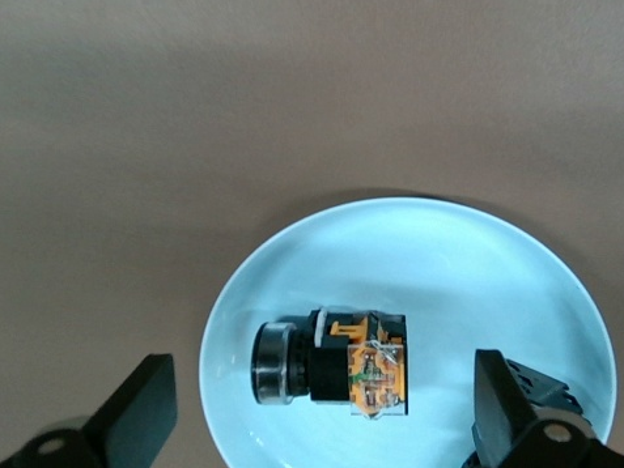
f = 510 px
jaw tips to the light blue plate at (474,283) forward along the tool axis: 65 mm
